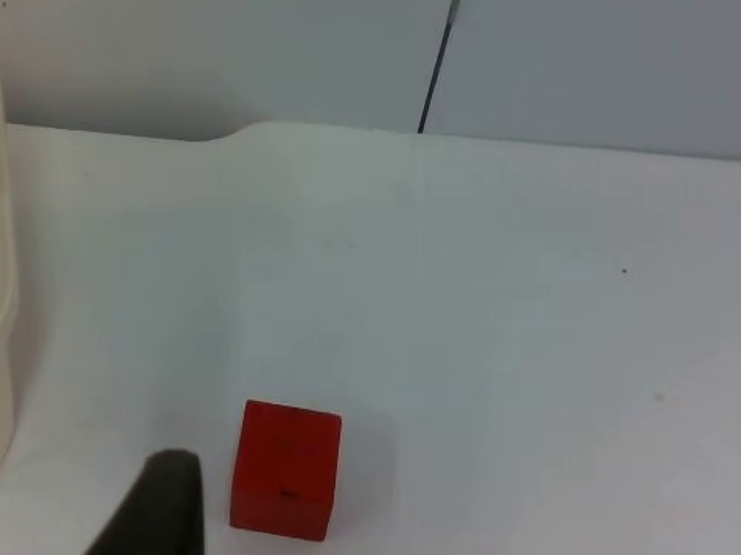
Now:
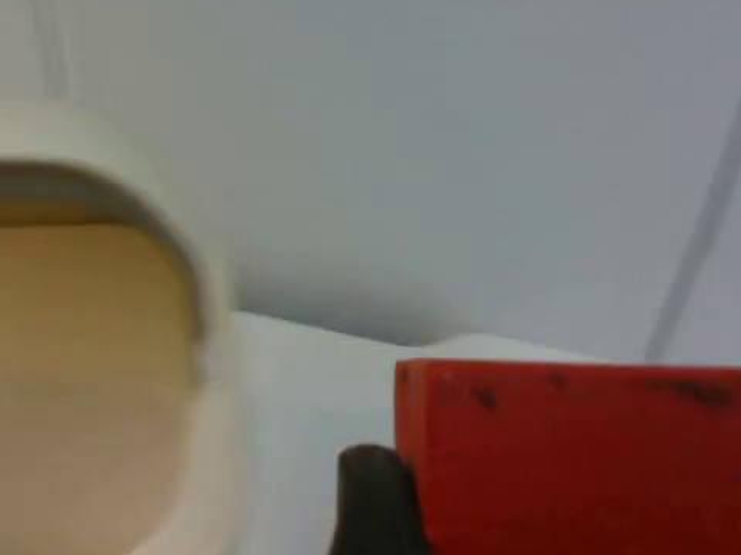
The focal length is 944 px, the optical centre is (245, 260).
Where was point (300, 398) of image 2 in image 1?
[99, 205]
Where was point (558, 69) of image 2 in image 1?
out of view
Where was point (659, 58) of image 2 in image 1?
out of view
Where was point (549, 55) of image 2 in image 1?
out of view
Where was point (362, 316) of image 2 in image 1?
[156, 119]
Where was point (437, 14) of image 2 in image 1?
out of view
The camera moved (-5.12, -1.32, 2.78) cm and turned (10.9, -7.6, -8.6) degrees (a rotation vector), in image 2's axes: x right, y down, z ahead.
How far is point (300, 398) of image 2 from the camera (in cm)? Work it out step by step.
In image 1: (99, 205)
Lens distortion: small
Without the rotation = (99, 205) rotated by (-10.9, 7.6, 8.6) degrees = (221, 373)
Disparity in x = 221 − 300 = -79 px
Pixels from centre = 221 − 245 = -24 px
Depth = (focal length × move right − pixels from centre × move ahead) ÷ disparity = (944 × (-5.12) − (-24) × 2.78) ÷ (-79) = (-4833.28 − (-66.72)) ÷ (-79) = -4766.56 ÷ (-79) = 60.3 cm
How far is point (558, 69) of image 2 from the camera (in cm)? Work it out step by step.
In image 1: out of view, so can't triangulate
Estimated depth ≈ 51.8 cm
